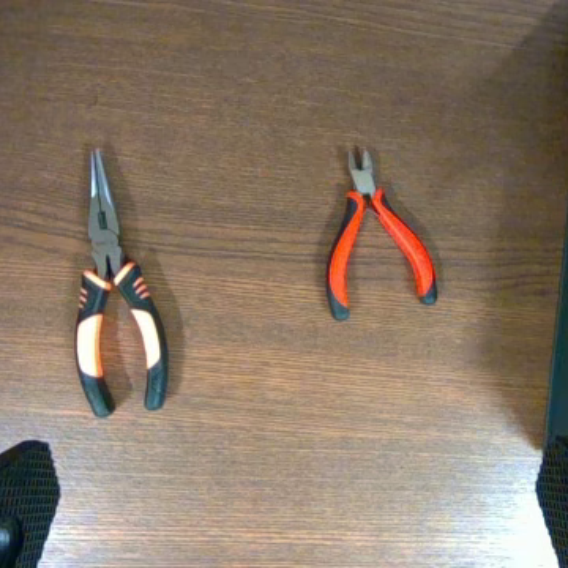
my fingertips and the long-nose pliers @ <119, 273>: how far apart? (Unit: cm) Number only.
24.7
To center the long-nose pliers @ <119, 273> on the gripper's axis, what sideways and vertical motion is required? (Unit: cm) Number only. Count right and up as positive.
[-11.1, -5.9]
